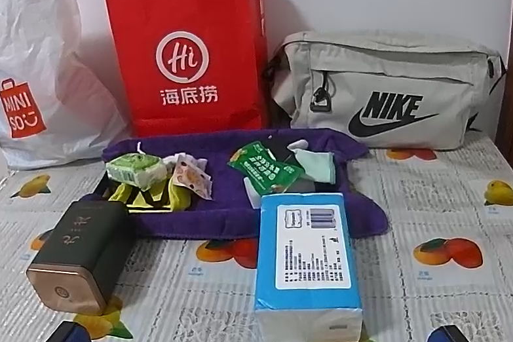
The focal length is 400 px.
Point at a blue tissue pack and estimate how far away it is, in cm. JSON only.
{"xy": [307, 293], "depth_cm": 32.9}
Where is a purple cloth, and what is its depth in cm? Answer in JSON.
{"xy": [227, 217], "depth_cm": 45.9}
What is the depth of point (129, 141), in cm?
63.5
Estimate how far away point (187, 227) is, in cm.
46.5
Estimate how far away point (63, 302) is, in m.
0.39
